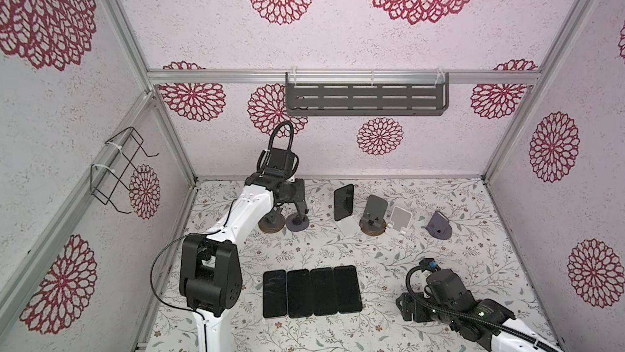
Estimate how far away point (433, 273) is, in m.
0.684
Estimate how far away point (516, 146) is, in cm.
112.2
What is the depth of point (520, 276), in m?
0.975
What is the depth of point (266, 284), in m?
0.939
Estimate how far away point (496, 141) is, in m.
1.161
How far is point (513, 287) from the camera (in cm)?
95.4
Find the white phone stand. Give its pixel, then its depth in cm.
(350, 228), 108.5 cm
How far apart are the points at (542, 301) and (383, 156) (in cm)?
71.0
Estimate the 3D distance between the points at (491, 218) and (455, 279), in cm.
59.6
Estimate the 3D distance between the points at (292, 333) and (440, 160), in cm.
85.4
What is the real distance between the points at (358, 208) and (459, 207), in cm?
37.4
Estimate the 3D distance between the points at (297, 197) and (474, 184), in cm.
75.0
